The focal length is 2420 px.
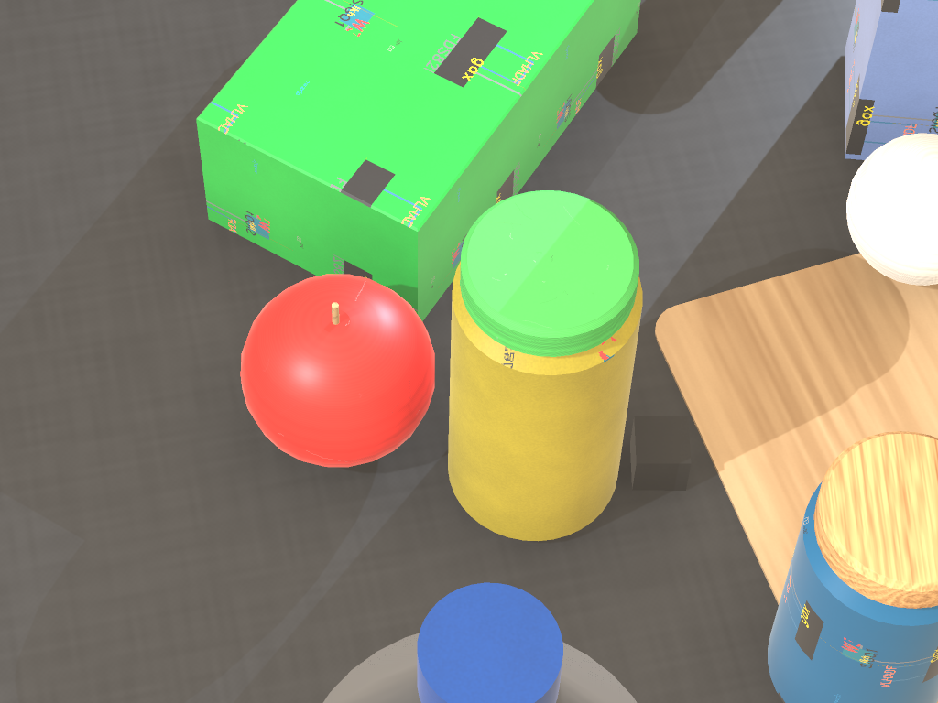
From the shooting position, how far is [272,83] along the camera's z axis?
2.913 feet

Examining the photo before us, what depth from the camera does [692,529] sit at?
0.865m

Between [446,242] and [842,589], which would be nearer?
[842,589]

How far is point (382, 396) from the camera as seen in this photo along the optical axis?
2.727ft

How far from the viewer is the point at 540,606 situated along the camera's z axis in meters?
0.501

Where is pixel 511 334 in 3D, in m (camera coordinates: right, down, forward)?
(0.013, -0.005, 0.750)

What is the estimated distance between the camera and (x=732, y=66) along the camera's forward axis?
3.212 feet

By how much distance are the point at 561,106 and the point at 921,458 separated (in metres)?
0.255

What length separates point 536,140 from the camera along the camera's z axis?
0.931 meters

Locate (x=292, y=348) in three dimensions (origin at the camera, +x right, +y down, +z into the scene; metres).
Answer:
(-0.060, -0.001, 0.831)

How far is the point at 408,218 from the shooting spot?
0.857m

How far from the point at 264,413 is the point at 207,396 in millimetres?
55

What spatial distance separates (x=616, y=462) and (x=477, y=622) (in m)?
0.347

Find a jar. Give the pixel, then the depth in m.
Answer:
(541, 363), 0.760 m

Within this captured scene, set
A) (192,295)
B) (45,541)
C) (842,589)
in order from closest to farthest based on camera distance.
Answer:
(842,589), (45,541), (192,295)

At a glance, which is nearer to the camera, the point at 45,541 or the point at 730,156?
the point at 45,541

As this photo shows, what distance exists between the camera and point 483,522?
0.855 meters

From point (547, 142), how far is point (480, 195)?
5.7 cm
